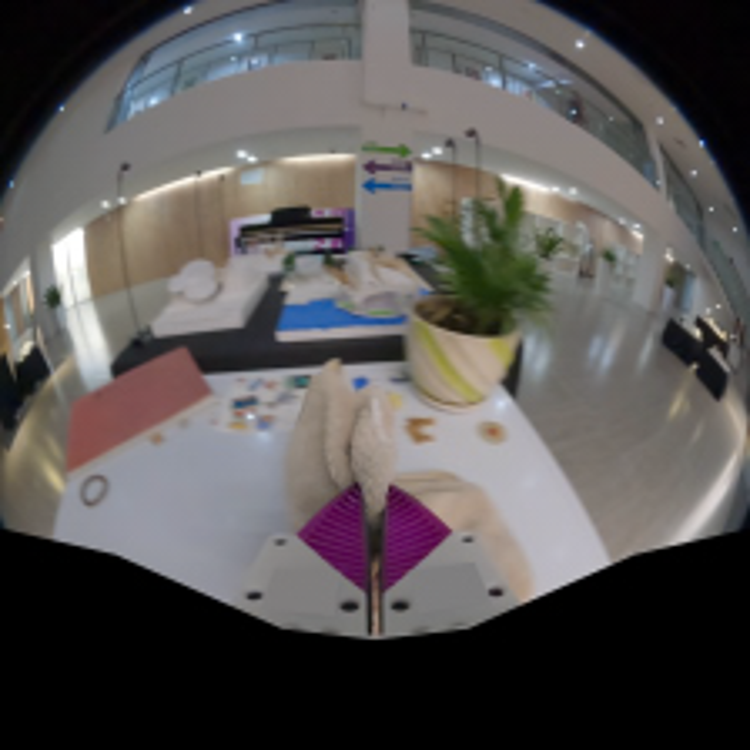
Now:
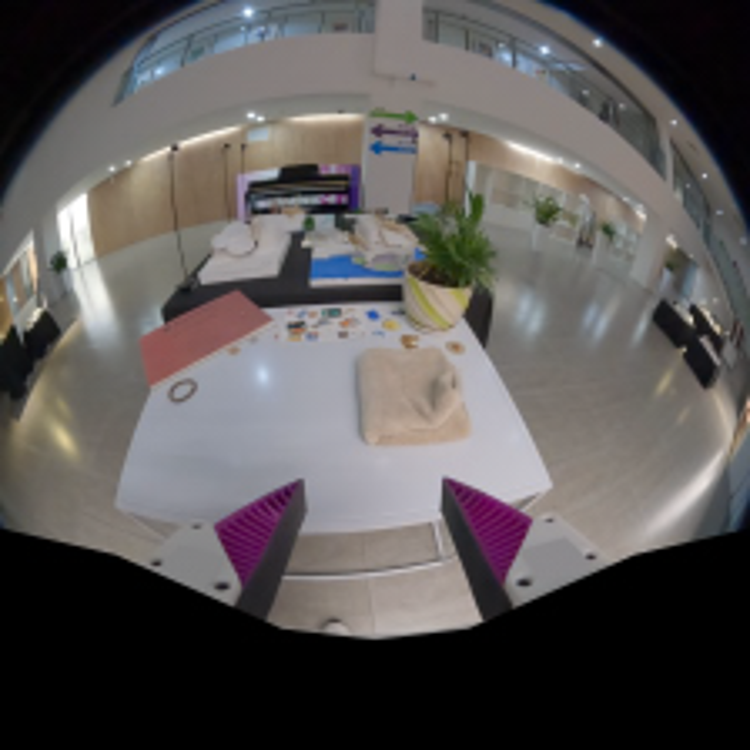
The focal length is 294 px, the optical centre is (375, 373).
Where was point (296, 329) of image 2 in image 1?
[243, 410]
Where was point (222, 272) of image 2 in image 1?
[177, 323]
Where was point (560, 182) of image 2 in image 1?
[557, 212]
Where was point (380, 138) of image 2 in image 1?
[373, 175]
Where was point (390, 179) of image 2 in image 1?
[385, 219]
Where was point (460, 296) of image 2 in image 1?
[502, 349]
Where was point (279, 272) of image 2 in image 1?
[245, 323]
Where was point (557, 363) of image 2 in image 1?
[579, 408]
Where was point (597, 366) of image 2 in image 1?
[619, 405]
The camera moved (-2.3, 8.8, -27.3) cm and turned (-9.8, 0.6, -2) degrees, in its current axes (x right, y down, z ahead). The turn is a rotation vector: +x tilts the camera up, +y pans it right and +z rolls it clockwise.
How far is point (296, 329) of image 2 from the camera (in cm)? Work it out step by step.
In image 1: (243, 410)
Lens distortion: too large to triangulate
Estimated depth ~ 72.6 cm
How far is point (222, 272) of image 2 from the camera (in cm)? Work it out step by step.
In image 1: (177, 323)
Lens distortion: too large to triangulate
Estimated depth ~ 98.3 cm
